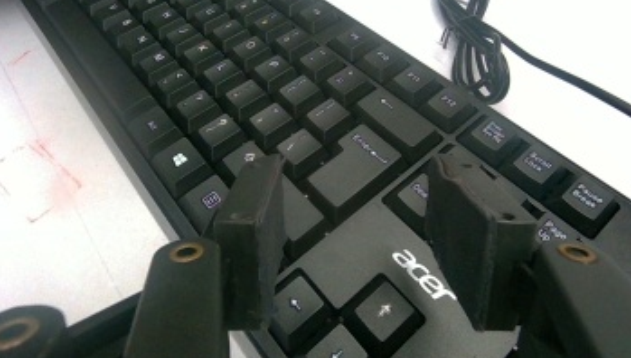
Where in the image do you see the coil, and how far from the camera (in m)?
(476, 29), 0.199 m

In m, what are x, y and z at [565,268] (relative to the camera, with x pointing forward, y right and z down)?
(0.063, 0.040, 0.014)

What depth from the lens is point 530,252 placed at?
72 mm

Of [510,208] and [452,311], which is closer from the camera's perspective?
[510,208]

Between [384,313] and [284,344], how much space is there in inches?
1.21

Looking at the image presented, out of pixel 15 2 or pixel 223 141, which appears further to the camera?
pixel 15 2

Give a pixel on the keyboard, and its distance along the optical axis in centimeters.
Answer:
[237,65], 18.6 centimeters

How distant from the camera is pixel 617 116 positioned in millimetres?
182

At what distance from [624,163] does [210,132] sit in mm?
177

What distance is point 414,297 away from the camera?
123 millimetres

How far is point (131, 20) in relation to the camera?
0.205m

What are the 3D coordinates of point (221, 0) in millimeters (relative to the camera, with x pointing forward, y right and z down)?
(210, -51, -97)

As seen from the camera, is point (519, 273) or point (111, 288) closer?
point (519, 273)

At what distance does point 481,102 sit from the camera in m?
0.162

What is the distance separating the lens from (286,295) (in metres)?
0.122

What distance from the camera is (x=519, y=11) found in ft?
0.756

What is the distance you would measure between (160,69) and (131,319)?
0.472 feet

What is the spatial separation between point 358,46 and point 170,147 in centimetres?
9.5

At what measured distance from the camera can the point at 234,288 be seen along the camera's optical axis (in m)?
0.074
